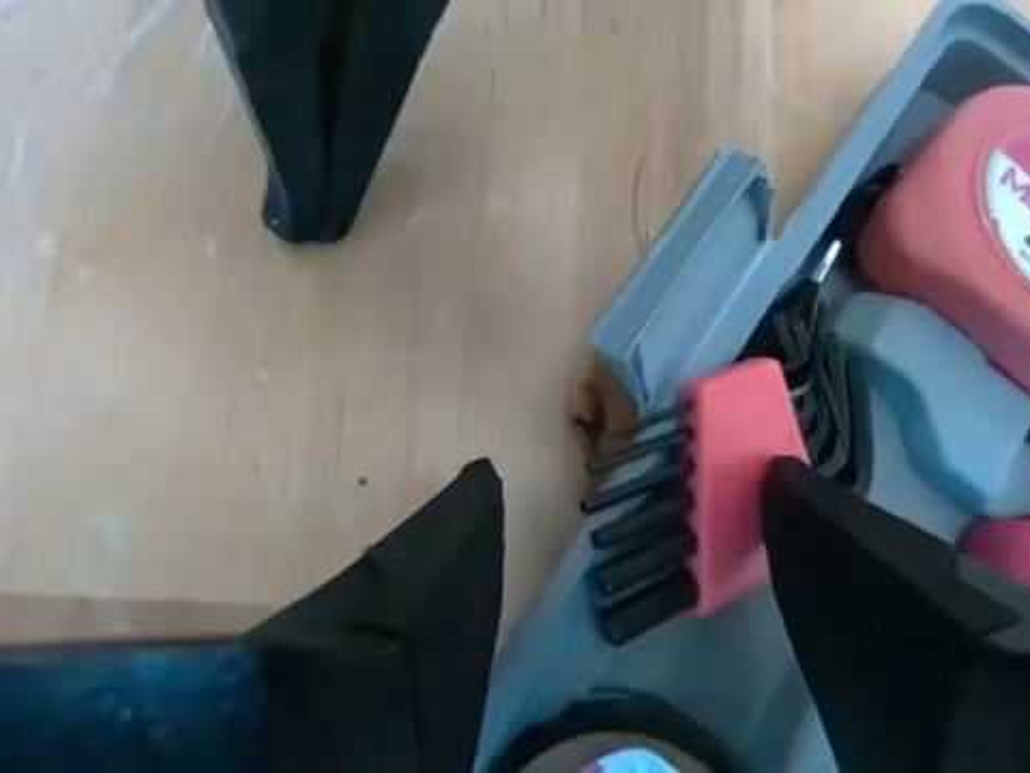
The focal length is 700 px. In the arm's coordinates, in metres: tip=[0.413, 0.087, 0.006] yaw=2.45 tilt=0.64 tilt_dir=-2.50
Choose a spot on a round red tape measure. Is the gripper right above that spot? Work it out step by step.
Round red tape measure: pixel (1028, 232)
Spot straight below the gripper: (641, 502)
Offset right in the picture ≈ 0.068 m
Offset up in the picture ≈ 0.046 m
Picture right, in the arm's axes = (cos(yaw), sin(yaw)) = (cos(2.45), sin(2.45)) = (-0.770, 0.638)
Picture up, in the arm's axes = (-sin(yaw), cos(yaw)) = (-0.638, -0.770)
Move = offset right × picture right + offset up × picture up = 0.068 × (-0.770, 0.638) + 0.046 × (-0.638, -0.770) = (-0.082, 0.008) m
New position = tip + move = (0.413, 0.087) + (-0.082, 0.008) = (0.331, 0.095) m
Distance to move = √((-0.082)² + 0.008²) = 0.082 m
Lined up (within 0.02 m)? 0.082 ≥ 0.02, so no
